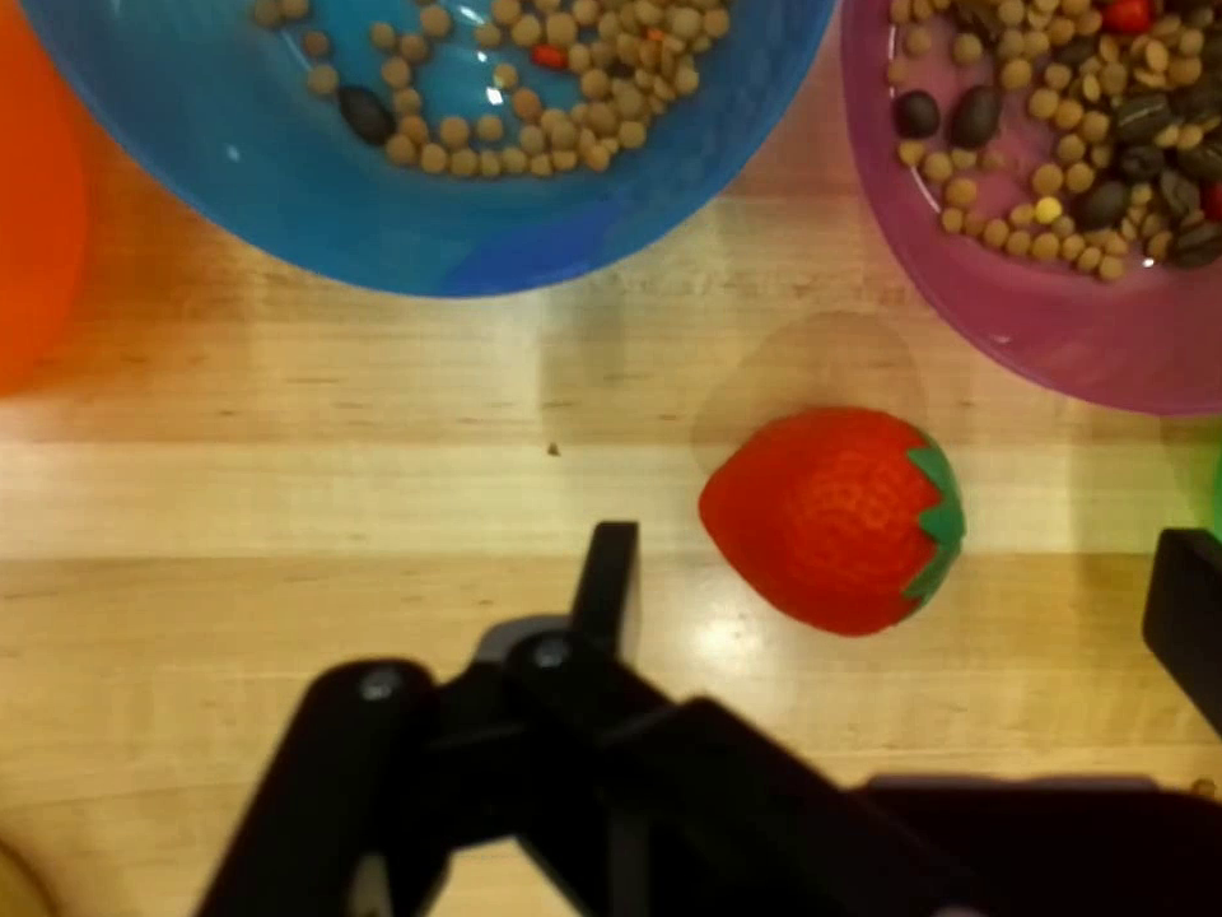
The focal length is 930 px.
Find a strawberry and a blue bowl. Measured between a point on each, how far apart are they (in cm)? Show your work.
Strawberry: pixel (830, 511), depth: about 17.0 cm
Blue bowl: pixel (185, 78), depth: about 15.7 cm
Offset across the image: about 13.2 cm
Depth offset = 17.0 - 15.7 = 1.3 cm
Total distance = sqrt(offset across the image^2 + depth offset^2) = sqrt(13.2^2 + 1.3^2) = 13.3 cm
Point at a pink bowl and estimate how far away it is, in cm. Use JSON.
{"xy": [1180, 341], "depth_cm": 17.5}
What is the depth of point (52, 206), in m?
0.16
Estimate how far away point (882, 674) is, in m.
0.22
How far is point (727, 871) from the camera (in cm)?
7.9
